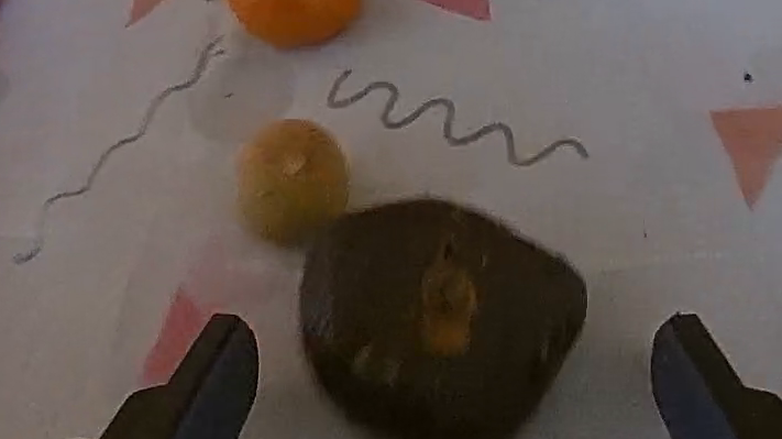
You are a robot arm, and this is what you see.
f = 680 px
Q1. To drag a selection box from the center of the dark brown fruit seen at <441, 340> to the center of the small yellowish fruit seen at <293, 180> in top-origin pixel coordinates, would the y displacement be positive or negative?
A) negative
B) positive
A1. A)

Q2. Would 'it's to the left of the small yellowish fruit seen at <293, 180>' be a correct hint for locating the dark brown fruit seen at <441, 340> in this photo?
A) yes
B) no
A2. B)

Q3. Scanning the photo from the right edge inward, does the small yellowish fruit seen at <293, 180> show up later than the dark brown fruit seen at <441, 340>?
A) yes
B) no
A3. A)

Q4. Which of the dark brown fruit seen at <441, 340> or the small yellowish fruit seen at <293, 180> has the larger y coordinate if y increases downward in the image?
A) the dark brown fruit
B) the small yellowish fruit
A4. A)

